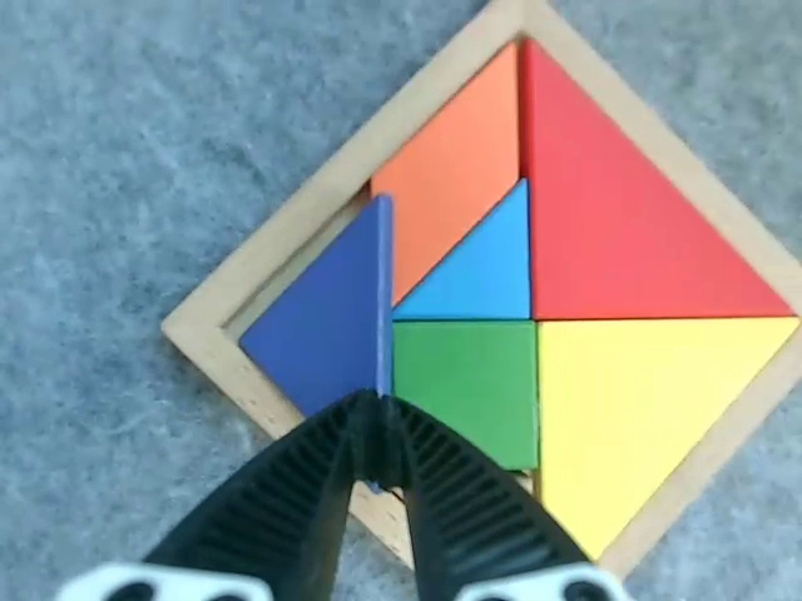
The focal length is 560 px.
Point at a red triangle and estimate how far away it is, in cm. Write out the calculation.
Location: (622, 249)
Opposite edges: (532, 298), (662, 175)
Apparent size = √((662 − 532)² + (298 − 175)²) = 179 px
True size ≈ 4.5 cm
Depth = focal length × true size ÷ apparent size = 560 × 4.5 ÷ 179 = 14.1 cm
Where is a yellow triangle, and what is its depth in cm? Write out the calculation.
Location: (633, 391)
Opposite edges: (561, 322), (697, 440)
Apparent size = √((697 − 561)² + (440 − 322)²) = 180 px
True size ≈ 4.5 cm
Depth = focal length × true size ÷ apparent size = 560 × 4.5 ÷ 180 = 14.0 cm
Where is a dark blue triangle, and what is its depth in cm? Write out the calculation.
Location: (321, 343)
Opposite edges: (307, 268), (390, 348)
Apparent size = √((390 − 307)² + (348 − 268)²) = 115 px
True size ≈ 2.6 cm
Depth = focal length × true size ÷ apparent size = 560 × 2.6 ÷ 115 = 12.7 cm
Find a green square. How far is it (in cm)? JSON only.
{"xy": [469, 372], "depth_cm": 13.2}
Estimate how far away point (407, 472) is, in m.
0.102
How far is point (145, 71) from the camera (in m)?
0.136
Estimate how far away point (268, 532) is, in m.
0.085
